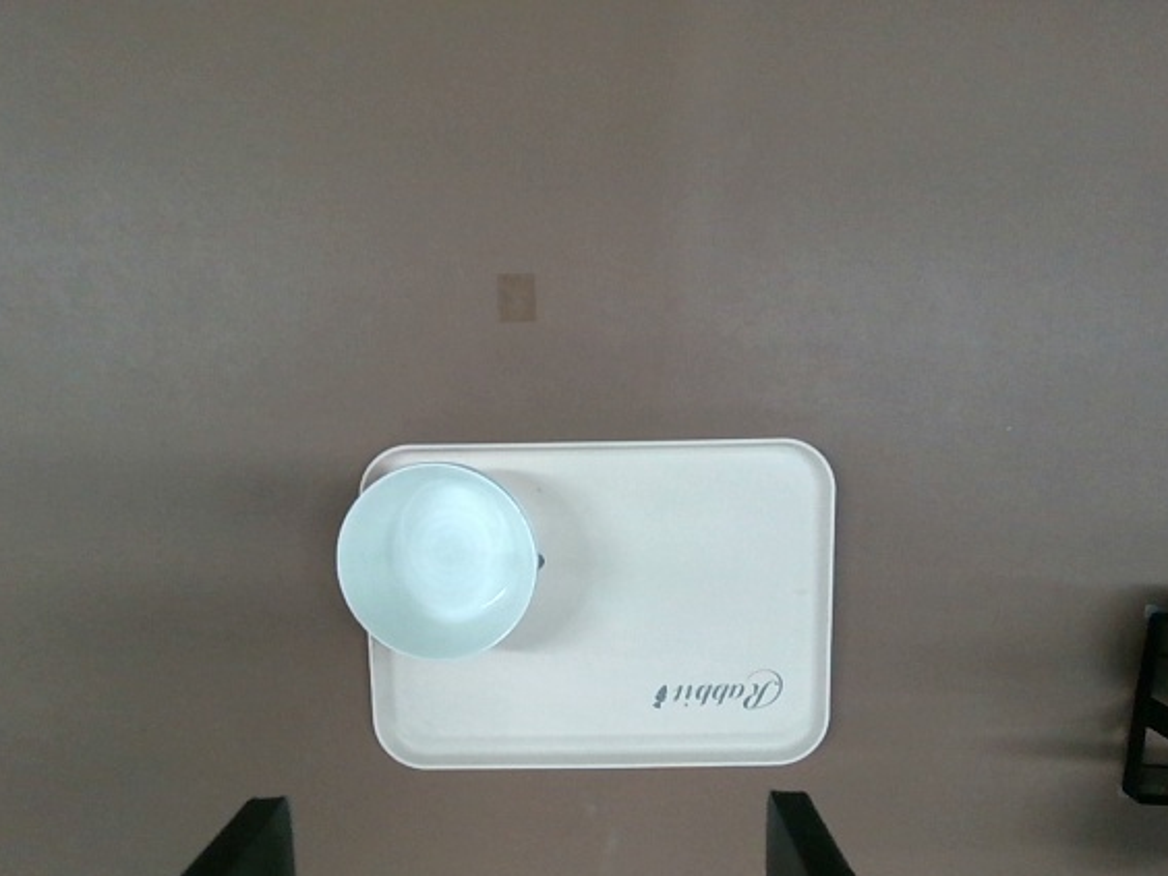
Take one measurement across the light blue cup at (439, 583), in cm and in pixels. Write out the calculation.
Physical size ≈ 12.0 cm
Edge pixels: (439, 464), (439, 659)
Size in the image = 659 - 464 = 195 px
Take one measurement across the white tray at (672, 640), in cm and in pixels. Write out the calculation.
Physical size ≈ 22.2 cm
Edge pixels: (597, 444), (603, 767)
Size in the image = √((603 - 597)² + (767 - 444)²) = 323 px
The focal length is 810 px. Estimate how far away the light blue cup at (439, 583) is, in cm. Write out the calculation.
Distance from the camera = focal length · physical size / size in the image = 810 · 12.0 / 195 = 49.8 cm
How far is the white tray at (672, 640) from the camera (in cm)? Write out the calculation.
Distance from the camera = focal length · physical size / size in the image = 810 · 22.2 / 323 = 55.7 cm
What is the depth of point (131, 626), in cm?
54.9
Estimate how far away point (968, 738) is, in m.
0.547
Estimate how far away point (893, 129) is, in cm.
49.2
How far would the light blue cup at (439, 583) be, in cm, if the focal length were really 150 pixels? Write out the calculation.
Distance from the camera = focal length · physical size / size in the image = 150 · 12.0 / 195 = 9.2 cm
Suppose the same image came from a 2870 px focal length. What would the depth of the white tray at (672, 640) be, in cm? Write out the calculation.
Distance from the camera = focal length · physical size / size in the image = 2870 · 22.2 / 323 = 197.3 cm
